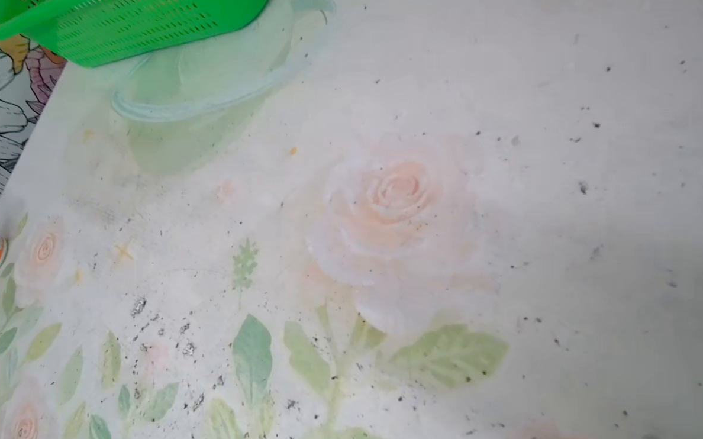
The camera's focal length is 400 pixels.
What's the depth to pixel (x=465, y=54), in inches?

10.4 inches

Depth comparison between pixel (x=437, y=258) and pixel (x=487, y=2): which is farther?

Pixel (x=487, y=2)

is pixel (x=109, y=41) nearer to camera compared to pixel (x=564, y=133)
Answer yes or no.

No

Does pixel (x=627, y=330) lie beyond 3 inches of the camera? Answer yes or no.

Yes

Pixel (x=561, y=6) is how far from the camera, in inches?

9.9 inches

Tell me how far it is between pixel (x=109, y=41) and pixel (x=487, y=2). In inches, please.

14.2 inches

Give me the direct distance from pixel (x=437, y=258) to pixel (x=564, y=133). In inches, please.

3.2 inches

